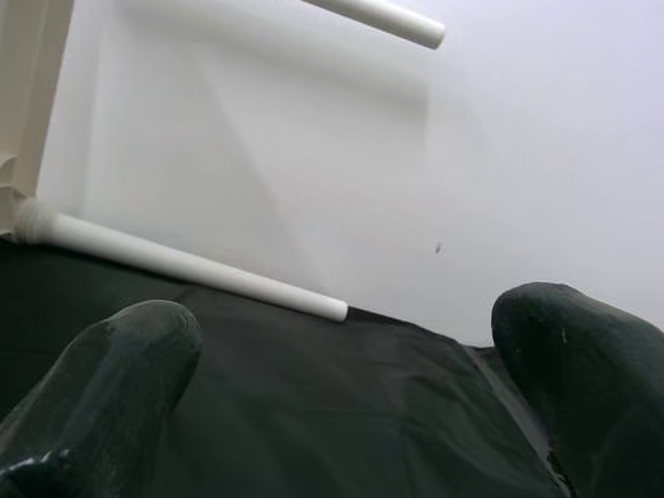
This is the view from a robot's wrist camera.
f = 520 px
The depth of the spot at pixel column 272, row 126 is 60cm.
When the spot at pixel column 87, row 386 and the spot at pixel column 461, row 491 are compared by distance to the camera, the closer is the spot at pixel column 87, row 386.
The camera sees the spot at pixel column 130, row 226 at a depth of 61cm.
The range from the camera to the spot at pixel column 608, row 370 is 7cm.
From the lens, the spot at pixel column 579, row 477 is about 8cm away.
By my estimate, the spot at pixel column 318, row 89 is 59cm from the camera.
The spot at pixel column 608, row 370 and the spot at pixel column 272, row 126 are 56cm apart.
In the real scene, the spot at pixel column 579, row 477 and the spot at pixel column 461, row 491 are separated by 26cm, point to point.
